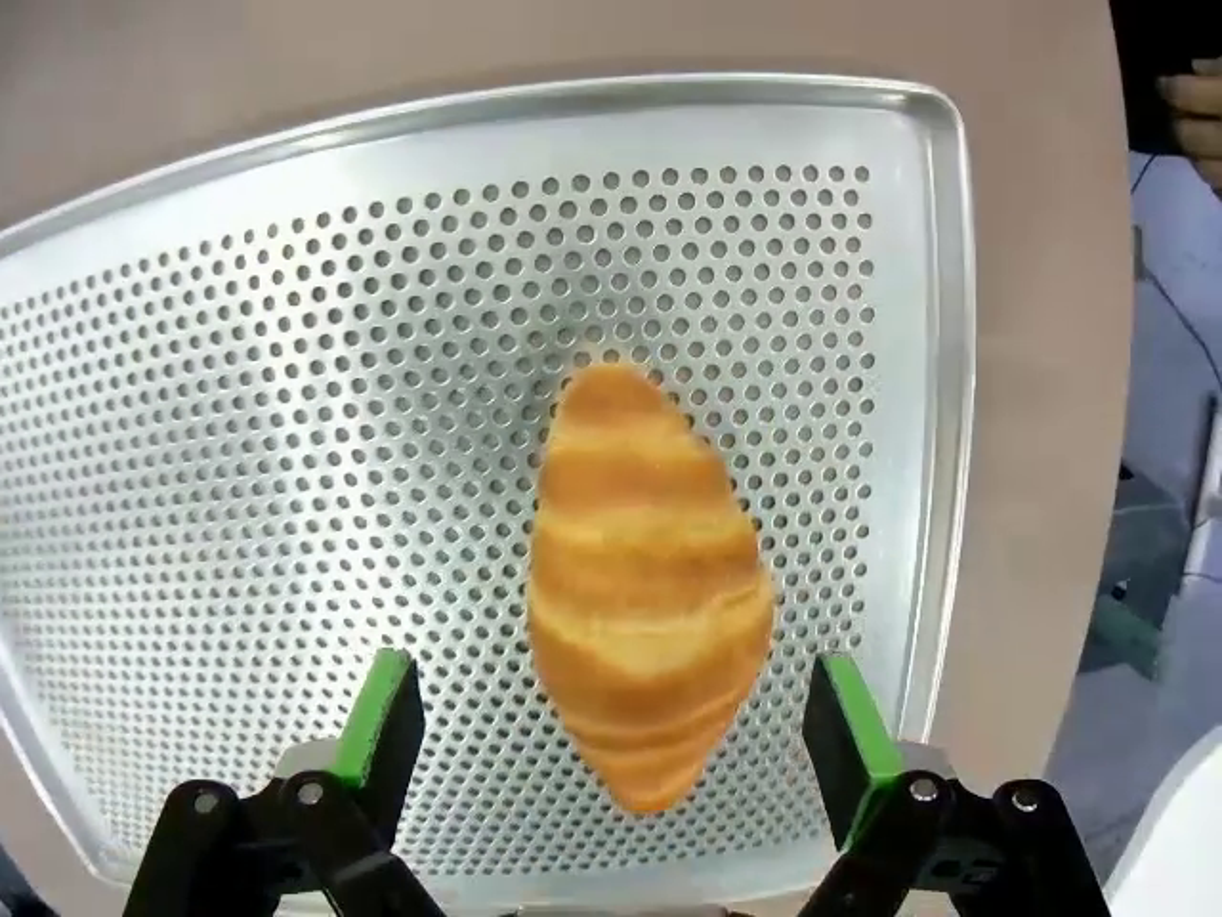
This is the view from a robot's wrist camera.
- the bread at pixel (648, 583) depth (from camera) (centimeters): 17
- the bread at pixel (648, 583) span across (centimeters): 7
